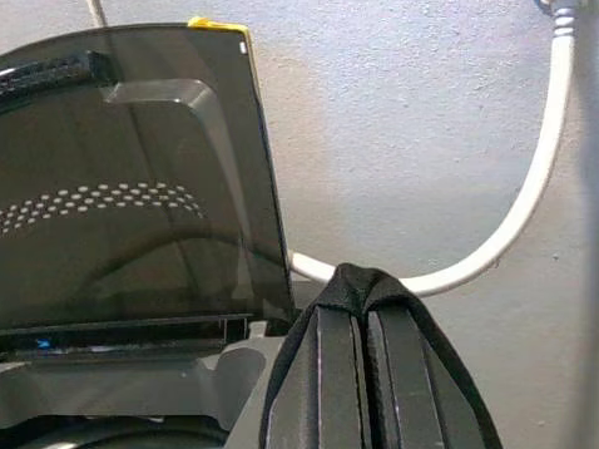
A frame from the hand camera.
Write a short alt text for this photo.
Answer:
A machine with a dark see-through lid raised in front of a grey wall, with a curved white hose behind it and a black gripper in the foreground.
Which is farther away in this picture, the point at 361,296 or the spot at 110,217? Answer in JSON.
Answer:
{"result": "spot at 110,217"}
Estimate the distance between the camera and the spot at 31,435. [cm] Answer in JSON.
Answer:
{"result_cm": 55.5}
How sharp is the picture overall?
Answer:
A bit soft and grainy
Could you figure out which of the spot at 367,385 and the spot at 34,345 is farther away? Answer in JSON.
Answer:
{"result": "spot at 34,345"}
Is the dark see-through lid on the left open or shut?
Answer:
The lid is open, tilted up towards the wall.
Tell me how far into the scene the spot at 129,237 sits, measured from the camera. [cm] Answer in JSON.
Answer:
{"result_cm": 48.5}
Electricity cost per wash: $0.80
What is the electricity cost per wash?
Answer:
$0.80 per wash
